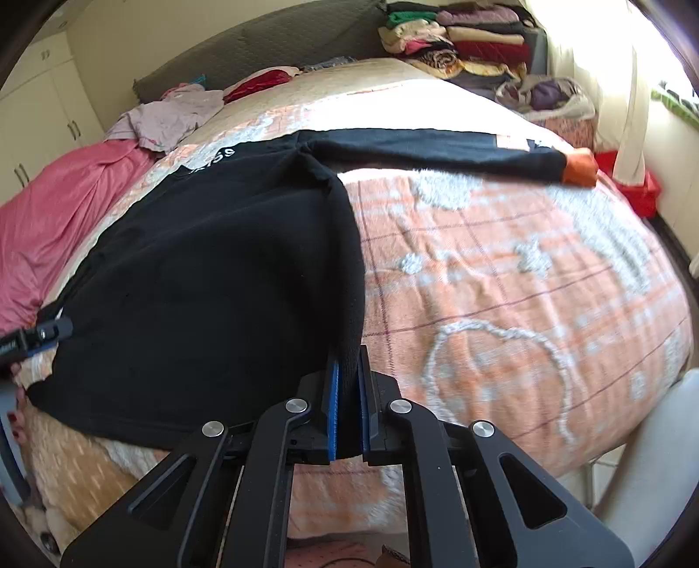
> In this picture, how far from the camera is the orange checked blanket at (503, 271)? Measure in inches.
Around 6.2 inches
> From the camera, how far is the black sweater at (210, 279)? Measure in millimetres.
Around 188 millimetres
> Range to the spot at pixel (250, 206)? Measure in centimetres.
Around 22.2 centimetres
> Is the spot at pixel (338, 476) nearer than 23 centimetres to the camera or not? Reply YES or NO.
YES
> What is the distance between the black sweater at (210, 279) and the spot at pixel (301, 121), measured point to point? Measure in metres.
Around 0.428 metres
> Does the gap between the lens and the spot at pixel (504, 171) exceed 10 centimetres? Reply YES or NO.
YES
